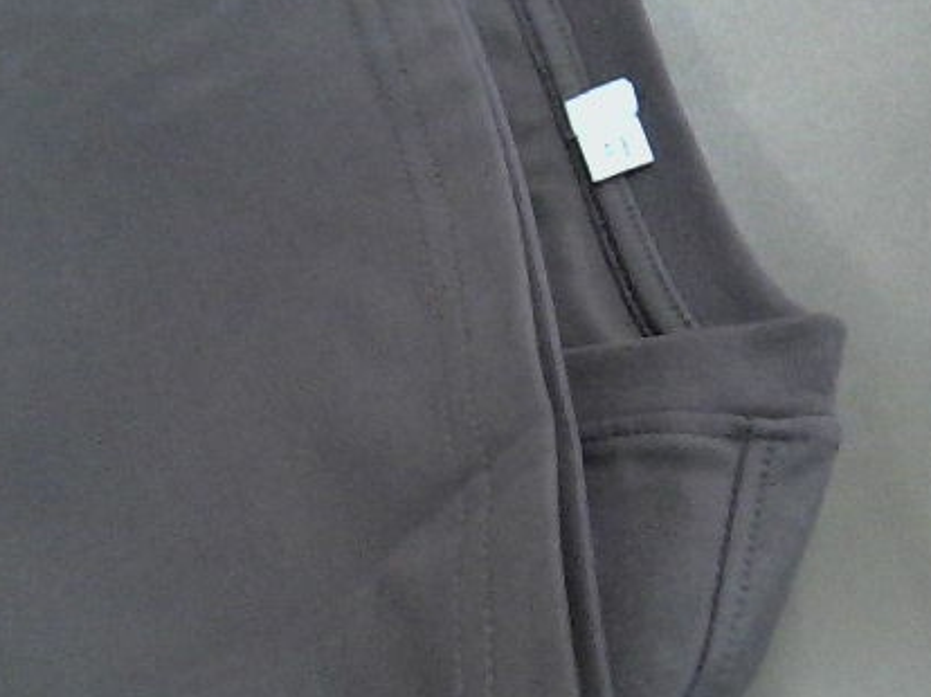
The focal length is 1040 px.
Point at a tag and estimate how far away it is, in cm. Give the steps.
Pixel: (608, 129)
Edges: (595, 89), (625, 172)
Apparent size = √((625 − 595)² + (172 − 89)²) = 88 px
Real size ≈ 1.8 cm
Depth = focal length × real size / apparent size = 1040 × 1.8 / 88 = 21.3 cm
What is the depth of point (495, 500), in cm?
19.0
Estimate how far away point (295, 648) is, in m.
0.202
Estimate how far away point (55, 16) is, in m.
0.229
